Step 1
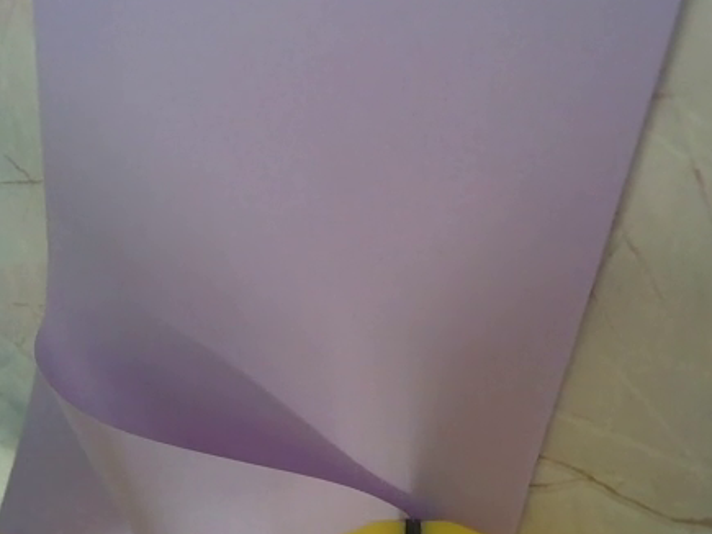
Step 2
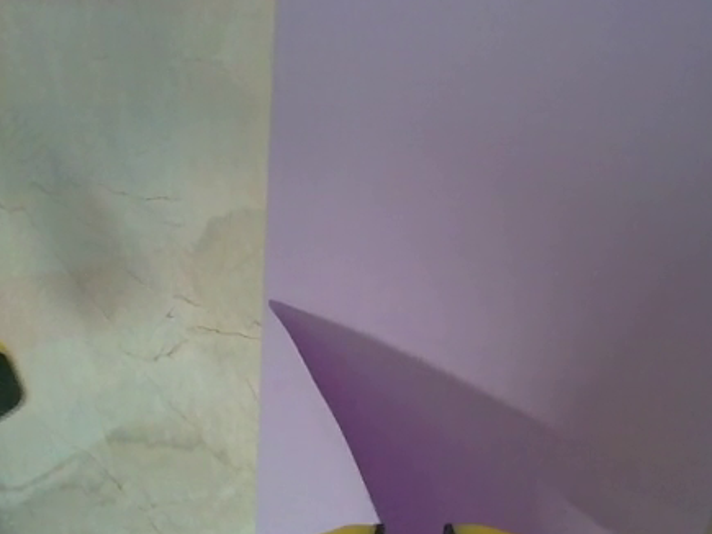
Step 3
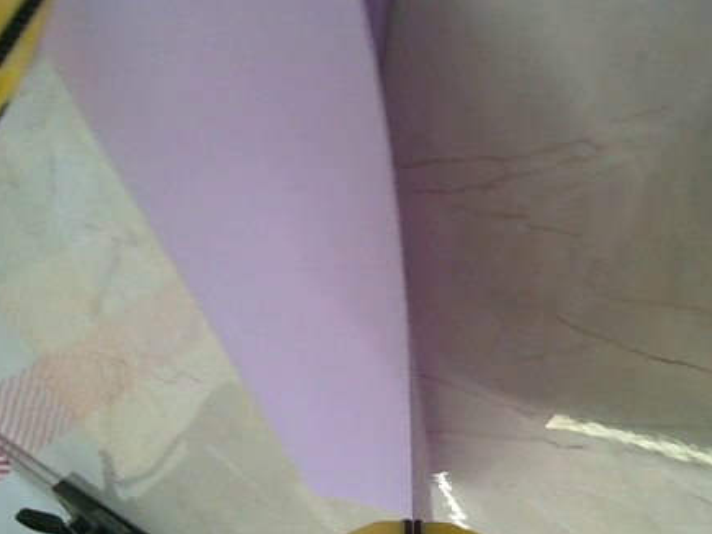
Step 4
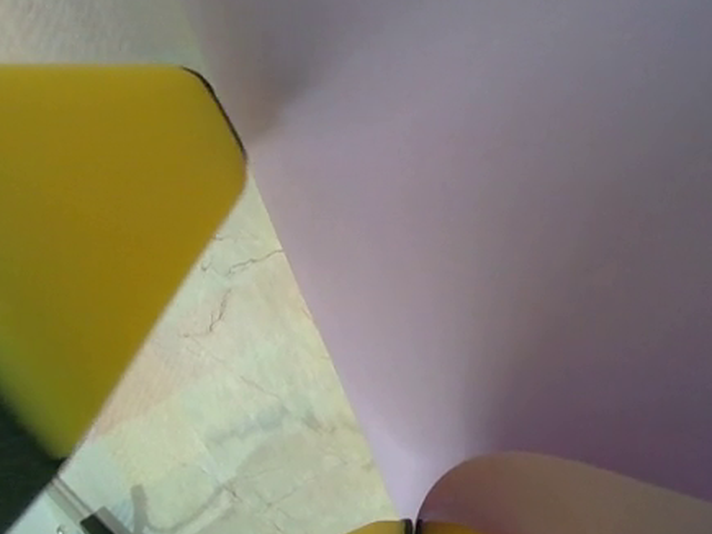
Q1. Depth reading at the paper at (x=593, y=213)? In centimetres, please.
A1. 6.8 cm

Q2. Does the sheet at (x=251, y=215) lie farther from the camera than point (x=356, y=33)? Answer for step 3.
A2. Yes

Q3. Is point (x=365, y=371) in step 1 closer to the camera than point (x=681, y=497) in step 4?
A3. No

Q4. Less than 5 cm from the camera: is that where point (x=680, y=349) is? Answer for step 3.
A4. No

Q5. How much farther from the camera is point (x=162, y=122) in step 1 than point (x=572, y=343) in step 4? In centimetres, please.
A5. 2.6 cm

